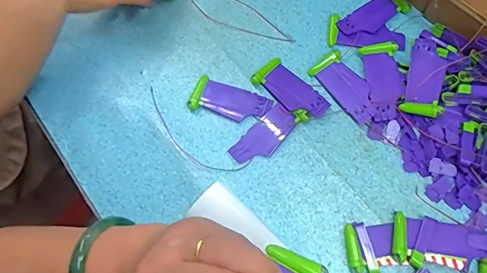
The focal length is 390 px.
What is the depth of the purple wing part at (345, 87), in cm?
42.8
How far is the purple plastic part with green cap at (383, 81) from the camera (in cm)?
42.2
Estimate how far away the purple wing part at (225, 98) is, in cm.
43.2
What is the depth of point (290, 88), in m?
0.423
